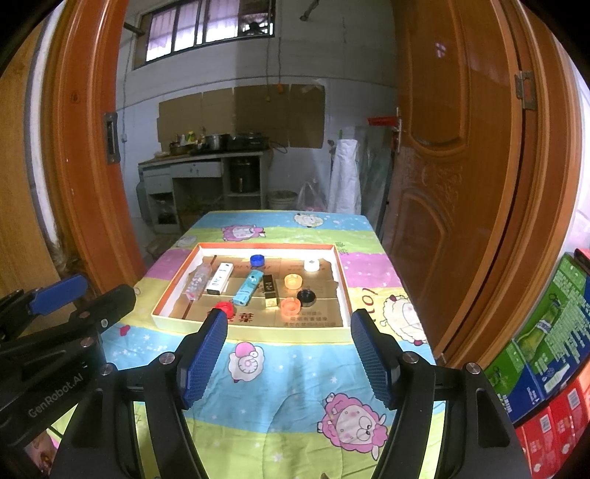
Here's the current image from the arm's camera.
Q: In this picture, how far from the camera is point (419,246)? Answer in millimetres.
A: 806
Q: I need to know which is nearer the camera, point (326,62) or point (198,428).
A: point (198,428)
Q: distance point (326,62) and point (139,302)
Answer in millimetres.
A: 2404
Q: Which is farther away in this picture, point (309,354) or point (335,300)?
A: point (335,300)
Q: depth of point (360,128)
Answer in millimetres.
A: 1899
Q: Looking at this photo, what's the depth of point (139,302)? Answer in millimetres.
A: 345
Q: Please compute the straight-line distance between point (360,128) and point (419,246). Answer in millimetres.
A: 1613
